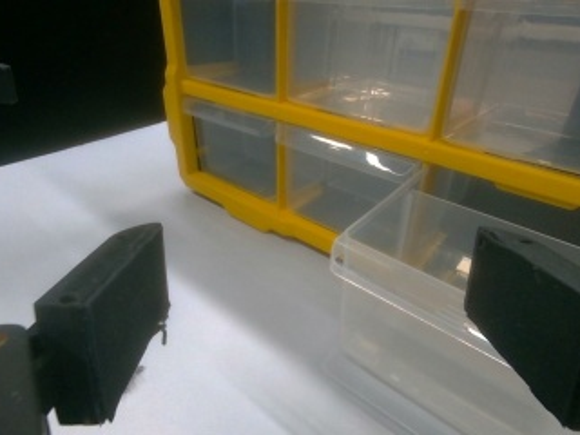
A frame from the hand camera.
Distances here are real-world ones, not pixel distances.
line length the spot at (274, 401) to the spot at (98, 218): 26 cm
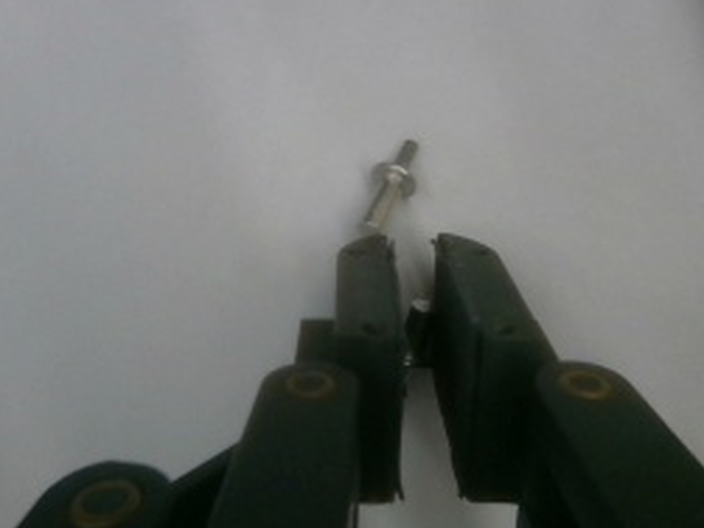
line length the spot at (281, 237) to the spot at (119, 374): 4 cm
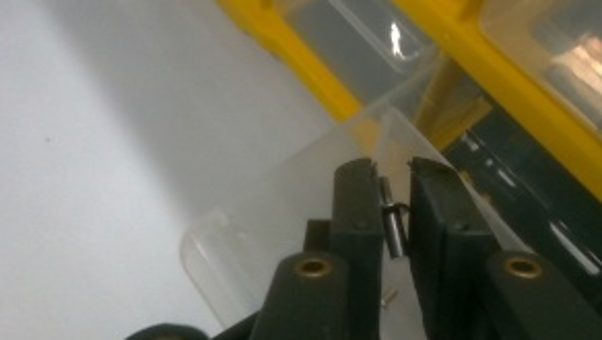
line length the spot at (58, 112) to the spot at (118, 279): 10 cm
